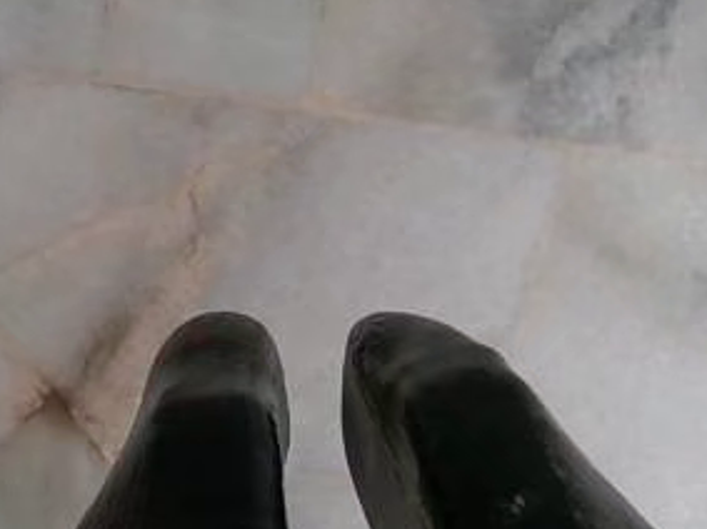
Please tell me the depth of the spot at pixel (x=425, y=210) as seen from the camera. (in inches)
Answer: Approx. 26.4 inches
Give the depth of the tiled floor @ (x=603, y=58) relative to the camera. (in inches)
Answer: Approx. 26.9 inches
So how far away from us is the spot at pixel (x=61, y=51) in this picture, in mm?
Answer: Approx. 688 millimetres
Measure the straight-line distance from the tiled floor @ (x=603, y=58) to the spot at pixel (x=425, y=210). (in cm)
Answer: Approx. 15.1 centimetres
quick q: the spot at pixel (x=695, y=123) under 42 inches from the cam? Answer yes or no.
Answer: Yes
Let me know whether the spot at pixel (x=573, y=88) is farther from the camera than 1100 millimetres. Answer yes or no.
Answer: No
